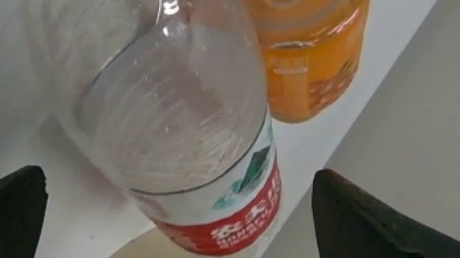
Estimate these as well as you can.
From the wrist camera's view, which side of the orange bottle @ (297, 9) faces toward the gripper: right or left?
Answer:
left
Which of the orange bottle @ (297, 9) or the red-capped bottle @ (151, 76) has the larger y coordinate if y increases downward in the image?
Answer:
the red-capped bottle
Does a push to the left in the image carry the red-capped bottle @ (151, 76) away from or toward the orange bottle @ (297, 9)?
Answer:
away from
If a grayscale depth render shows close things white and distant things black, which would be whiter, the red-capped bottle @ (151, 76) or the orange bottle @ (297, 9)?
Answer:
the red-capped bottle
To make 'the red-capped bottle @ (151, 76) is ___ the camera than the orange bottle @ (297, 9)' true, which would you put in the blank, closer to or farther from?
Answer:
closer to
